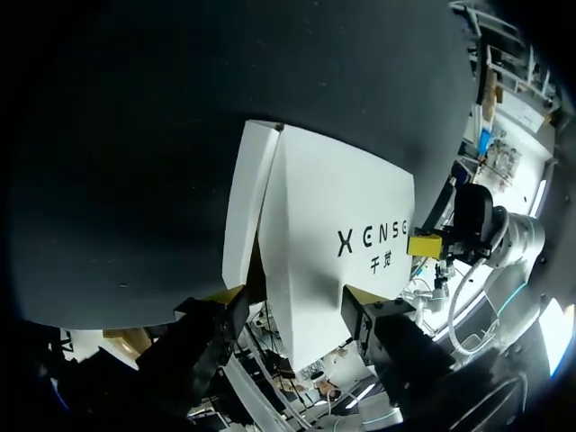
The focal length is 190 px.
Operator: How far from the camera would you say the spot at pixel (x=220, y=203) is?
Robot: 12.8cm
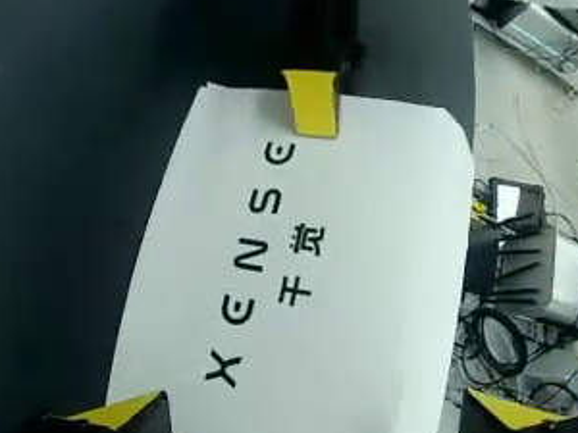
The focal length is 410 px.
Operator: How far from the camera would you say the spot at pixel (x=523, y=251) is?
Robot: 99.8cm
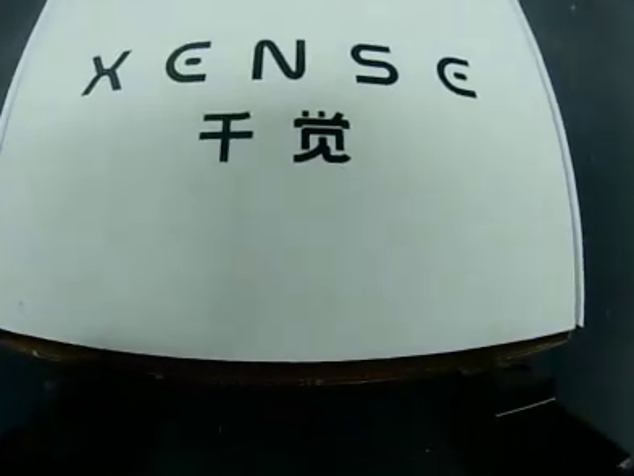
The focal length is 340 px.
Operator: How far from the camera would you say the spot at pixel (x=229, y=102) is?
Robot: 8.7cm
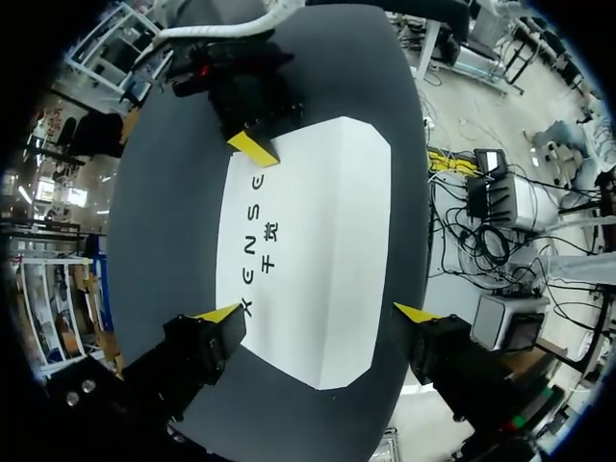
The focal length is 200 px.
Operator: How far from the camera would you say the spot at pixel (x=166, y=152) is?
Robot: 28.5cm
